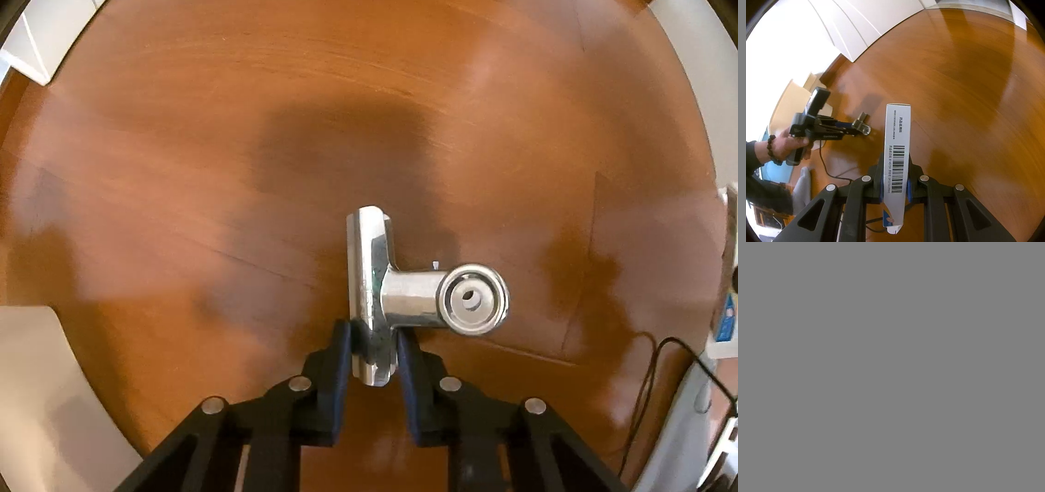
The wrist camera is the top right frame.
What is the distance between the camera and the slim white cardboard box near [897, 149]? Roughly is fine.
The distance between the camera and the slim white cardboard box near [897, 149] comes out to 0.08m.

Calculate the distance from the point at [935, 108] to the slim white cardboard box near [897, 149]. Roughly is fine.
The point at [935, 108] and the slim white cardboard box near [897, 149] sit about 0.16m from each other.

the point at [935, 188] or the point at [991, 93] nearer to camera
Between the point at [935, 188] and the point at [991, 93], the one more in the foreground is the point at [935, 188].

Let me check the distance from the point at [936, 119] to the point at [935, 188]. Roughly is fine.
Straight-line distance, the point at [936, 119] to the point at [935, 188]: 0.16m.

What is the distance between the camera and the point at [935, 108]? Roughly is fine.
The z-distance from the camera to the point at [935, 108] is 0.21m.

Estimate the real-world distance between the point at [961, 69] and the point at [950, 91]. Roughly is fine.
Measured in 3D, the distance from the point at [961, 69] to the point at [950, 91] is 0.07m.

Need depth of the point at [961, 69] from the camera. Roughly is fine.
The camera is separated from the point at [961, 69] by 0.21m.

